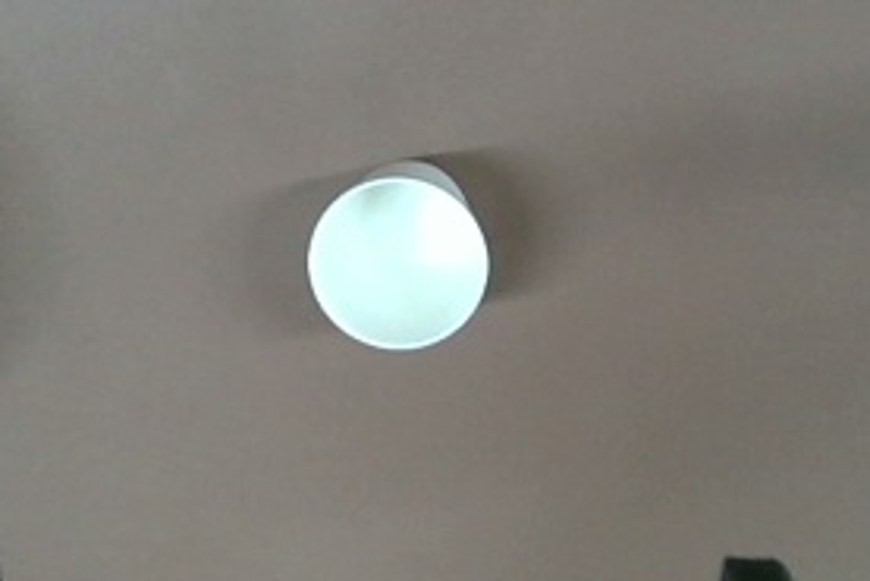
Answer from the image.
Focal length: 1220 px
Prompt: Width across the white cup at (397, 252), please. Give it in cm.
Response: 7.8 cm.

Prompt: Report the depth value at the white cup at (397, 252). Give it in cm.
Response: 52.1 cm.

